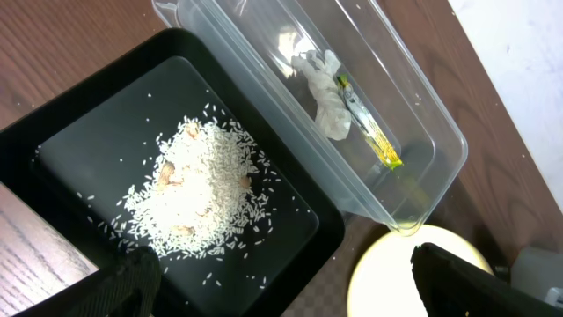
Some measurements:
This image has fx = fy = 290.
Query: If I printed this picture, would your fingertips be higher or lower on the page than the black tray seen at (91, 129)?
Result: Lower.
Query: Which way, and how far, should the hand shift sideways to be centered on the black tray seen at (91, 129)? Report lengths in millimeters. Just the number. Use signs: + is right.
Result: -174
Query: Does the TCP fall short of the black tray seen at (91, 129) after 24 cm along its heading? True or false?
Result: False.
